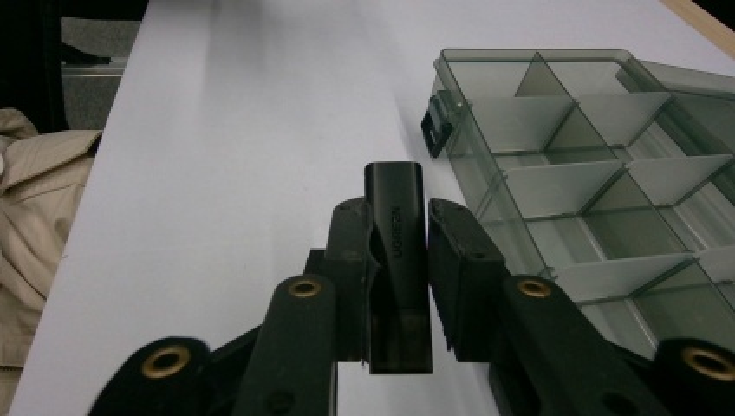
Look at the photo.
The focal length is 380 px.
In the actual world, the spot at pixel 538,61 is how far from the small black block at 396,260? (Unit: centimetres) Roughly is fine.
20
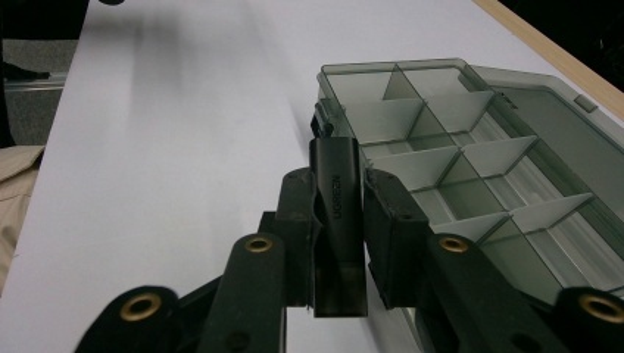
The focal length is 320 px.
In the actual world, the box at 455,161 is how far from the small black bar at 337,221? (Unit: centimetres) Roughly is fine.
14
